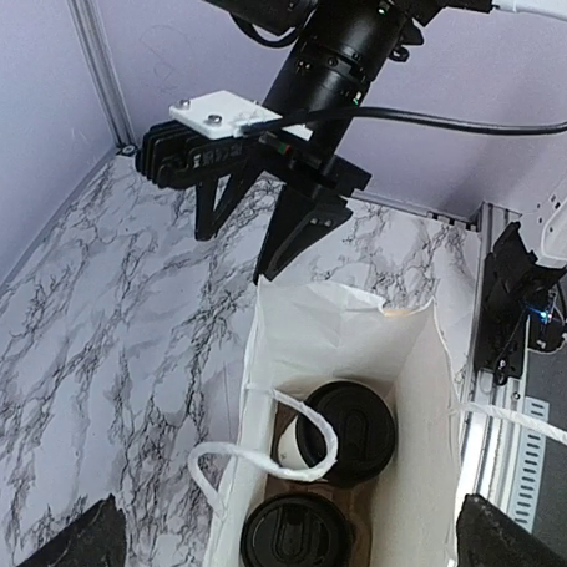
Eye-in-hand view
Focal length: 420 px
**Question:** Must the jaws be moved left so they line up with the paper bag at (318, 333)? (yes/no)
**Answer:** no

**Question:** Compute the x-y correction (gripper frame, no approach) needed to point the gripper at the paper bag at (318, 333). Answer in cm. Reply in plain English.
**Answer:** The in-plane displacement from the gripper axis to the paper bag at (318, 333) amounts to 2.1 centimeters to the right and 5.1 centimeters down.

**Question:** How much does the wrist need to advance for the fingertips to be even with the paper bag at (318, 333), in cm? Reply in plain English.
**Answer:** The paper bag at (318, 333) lies ahead of the gripper tips, along the gripper axis, by 19.7 centimeters.

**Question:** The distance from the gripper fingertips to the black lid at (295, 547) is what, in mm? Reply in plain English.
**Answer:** The Euclidean distance from the gripper fingertips to the black lid at (295, 547) is 230 millimeters.

